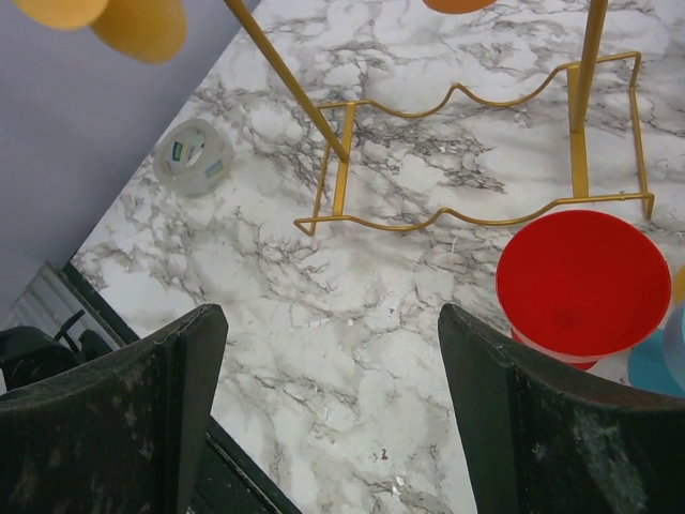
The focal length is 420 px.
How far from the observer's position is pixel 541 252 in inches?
10.37

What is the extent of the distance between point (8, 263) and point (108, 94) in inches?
12.31

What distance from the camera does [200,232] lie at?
58.5 centimetres

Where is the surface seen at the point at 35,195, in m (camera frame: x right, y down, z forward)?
(-0.481, -0.100, 0.643)

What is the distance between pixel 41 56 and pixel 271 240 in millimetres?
418

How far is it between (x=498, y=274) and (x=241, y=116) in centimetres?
51.9

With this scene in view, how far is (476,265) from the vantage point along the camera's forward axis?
1.376 ft

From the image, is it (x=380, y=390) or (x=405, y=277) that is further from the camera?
(x=405, y=277)

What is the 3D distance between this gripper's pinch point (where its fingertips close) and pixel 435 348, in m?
0.281

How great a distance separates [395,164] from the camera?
0.499 m

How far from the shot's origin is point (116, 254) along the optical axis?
0.640 m

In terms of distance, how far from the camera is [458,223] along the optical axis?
0.442 metres

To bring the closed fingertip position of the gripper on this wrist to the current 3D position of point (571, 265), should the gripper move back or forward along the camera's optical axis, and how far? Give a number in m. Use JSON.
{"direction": "forward", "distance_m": 0.120}

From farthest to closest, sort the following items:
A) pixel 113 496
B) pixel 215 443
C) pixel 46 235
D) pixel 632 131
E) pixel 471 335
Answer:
pixel 46 235
pixel 215 443
pixel 632 131
pixel 471 335
pixel 113 496

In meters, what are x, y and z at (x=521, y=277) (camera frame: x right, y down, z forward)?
(0.115, 0.012, 0.272)

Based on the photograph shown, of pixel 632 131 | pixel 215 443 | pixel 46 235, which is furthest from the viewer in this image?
pixel 46 235

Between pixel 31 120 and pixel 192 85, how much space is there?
26.1 centimetres

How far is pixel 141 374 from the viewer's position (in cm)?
8.9

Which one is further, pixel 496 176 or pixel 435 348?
pixel 496 176

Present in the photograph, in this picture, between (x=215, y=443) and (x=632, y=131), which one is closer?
(x=632, y=131)

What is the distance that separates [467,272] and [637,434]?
1.259 ft

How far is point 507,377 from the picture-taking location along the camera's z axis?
0.085 meters

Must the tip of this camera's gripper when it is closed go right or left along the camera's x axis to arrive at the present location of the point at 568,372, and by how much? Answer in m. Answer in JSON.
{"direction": "right", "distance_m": 0.051}

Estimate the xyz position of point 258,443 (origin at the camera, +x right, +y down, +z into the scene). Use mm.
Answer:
(-93, 195, 442)

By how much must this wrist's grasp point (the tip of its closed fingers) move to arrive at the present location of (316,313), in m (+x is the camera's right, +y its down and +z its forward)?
(-0.027, 0.040, 0.321)

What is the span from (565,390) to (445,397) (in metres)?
0.337

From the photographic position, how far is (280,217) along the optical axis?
53.8 cm
